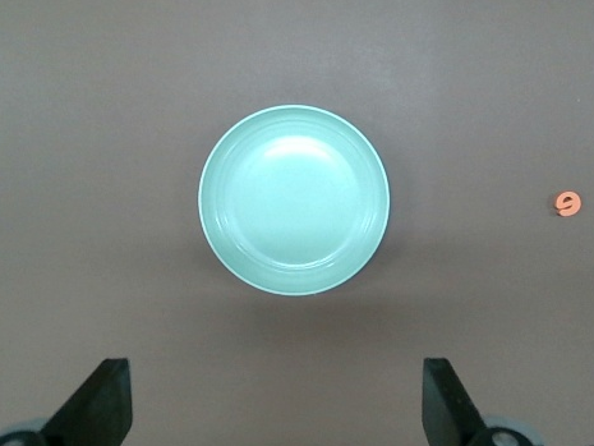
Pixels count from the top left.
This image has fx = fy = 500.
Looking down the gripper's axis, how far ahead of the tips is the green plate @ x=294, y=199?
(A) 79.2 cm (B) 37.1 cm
(B)
